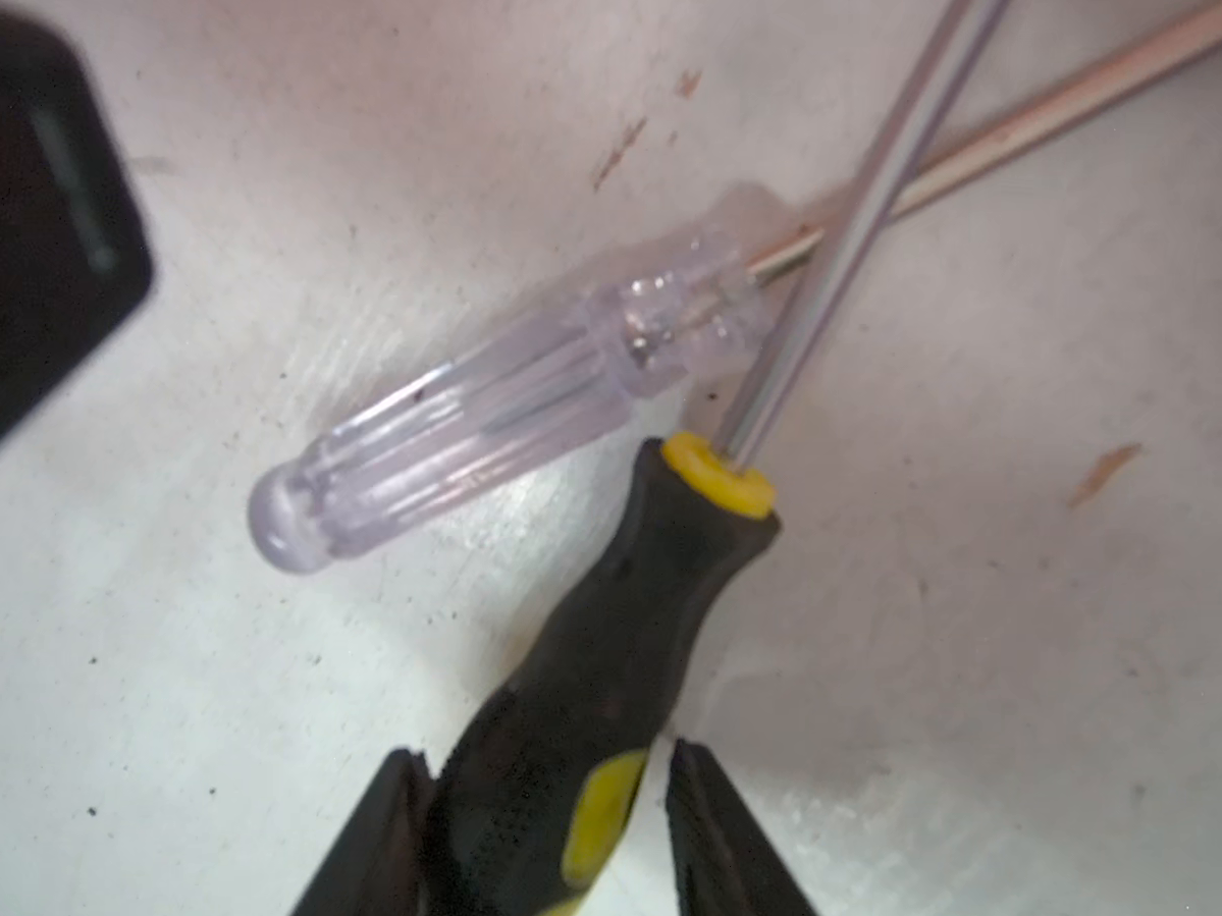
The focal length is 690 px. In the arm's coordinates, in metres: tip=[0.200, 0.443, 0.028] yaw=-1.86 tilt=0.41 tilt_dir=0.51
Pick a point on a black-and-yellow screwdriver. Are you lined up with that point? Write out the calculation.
Black-and-yellow screwdriver: pixel (567, 768)
Spot straight below the gripper: (529, 787)
Error right in the image ≈ 0.007 m
Error up in the image ≈ 0.009 m
Image right, in the arm's axes = (cos(yaw), sin(yaw)) = (cos(-1.86), sin(-1.86)) = (-0.285, -0.958)
Image up, in the arm's axes = (-sin(yaw), cos(yaw)) = (0.958, -0.285)
Move = error right × image right + error up × image up = 0.007 × (-0.285, -0.958) + 0.009 × (0.958, -0.285) = (0.007, -0.009) m
New position = tip + move = (0.200, 0.443) + (0.007, -0.009) = (0.207, 0.434) m
Length of the move = √(0.007² + (-0.009)²) = 0.011 m
Lined up (within 0.02 m)? 0.011 < 0.02, so yes
